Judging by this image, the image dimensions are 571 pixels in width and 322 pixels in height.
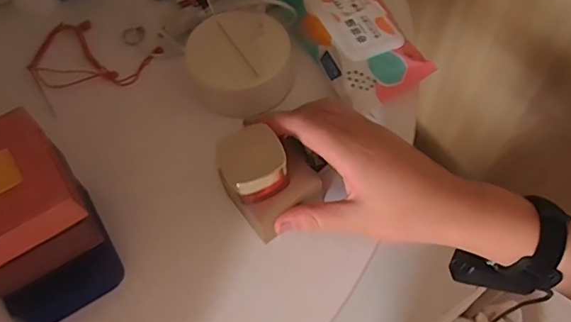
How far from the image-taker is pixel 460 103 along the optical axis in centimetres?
78.8

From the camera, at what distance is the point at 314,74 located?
488 mm

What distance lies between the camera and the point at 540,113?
672 mm

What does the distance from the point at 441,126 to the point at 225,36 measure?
51.1cm

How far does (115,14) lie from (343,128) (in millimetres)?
300

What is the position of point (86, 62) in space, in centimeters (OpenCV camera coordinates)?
(-19.0, -9.5, 50.3)

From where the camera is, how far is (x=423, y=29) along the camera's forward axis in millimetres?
767

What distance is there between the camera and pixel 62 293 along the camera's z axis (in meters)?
0.379

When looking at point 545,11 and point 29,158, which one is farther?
point 545,11

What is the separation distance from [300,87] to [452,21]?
0.345 meters

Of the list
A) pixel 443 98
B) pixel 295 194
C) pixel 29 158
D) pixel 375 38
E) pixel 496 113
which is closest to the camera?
pixel 29 158

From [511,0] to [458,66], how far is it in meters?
0.161

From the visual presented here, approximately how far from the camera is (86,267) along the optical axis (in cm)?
38.5

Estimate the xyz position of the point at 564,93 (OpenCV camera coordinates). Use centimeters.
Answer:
(36.1, -8.7, 62.6)

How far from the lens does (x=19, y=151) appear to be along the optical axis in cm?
33.7

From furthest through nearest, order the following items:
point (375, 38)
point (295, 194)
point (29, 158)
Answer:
1. point (375, 38)
2. point (295, 194)
3. point (29, 158)

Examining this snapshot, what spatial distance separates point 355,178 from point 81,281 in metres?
0.213

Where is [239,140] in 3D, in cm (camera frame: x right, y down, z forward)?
(-3.3, -1.5, 36.9)

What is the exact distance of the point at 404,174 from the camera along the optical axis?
36.3 cm

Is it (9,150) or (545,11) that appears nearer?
(9,150)

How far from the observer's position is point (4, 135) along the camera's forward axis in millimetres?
342

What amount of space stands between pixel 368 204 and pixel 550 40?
0.386 meters

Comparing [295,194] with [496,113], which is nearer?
[295,194]
